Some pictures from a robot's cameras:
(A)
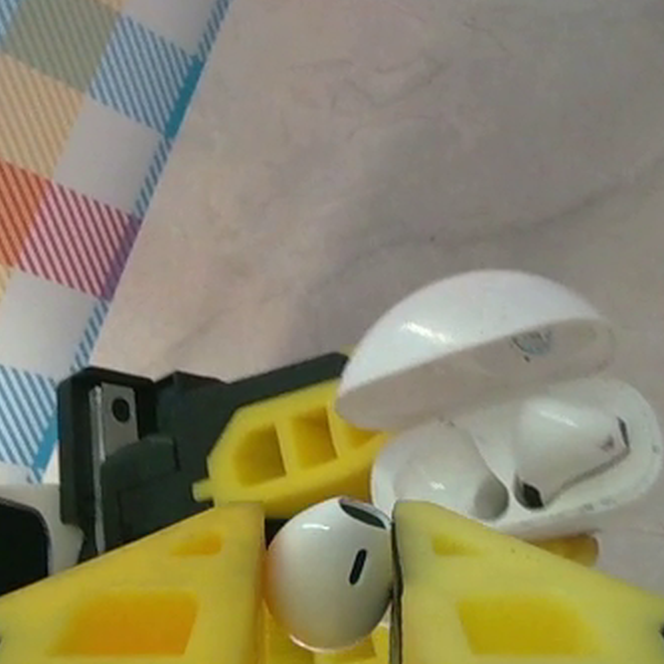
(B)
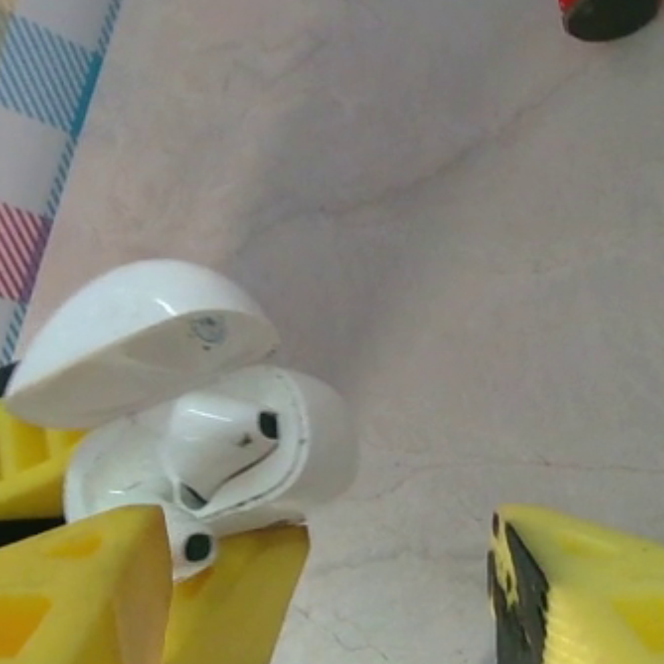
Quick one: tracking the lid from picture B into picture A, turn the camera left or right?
right
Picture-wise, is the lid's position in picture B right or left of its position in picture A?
left
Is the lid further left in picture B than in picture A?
yes
